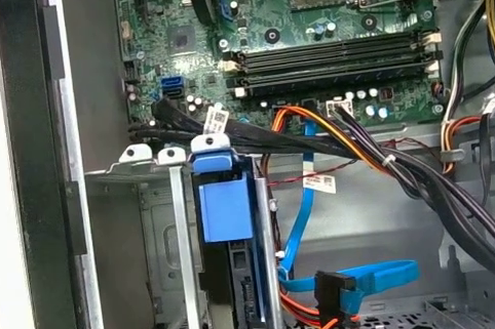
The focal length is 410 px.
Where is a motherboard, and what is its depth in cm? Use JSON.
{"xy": [319, 6], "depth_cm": 31.4}
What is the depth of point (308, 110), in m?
0.28
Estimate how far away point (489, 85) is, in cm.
31.4
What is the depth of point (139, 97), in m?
0.32
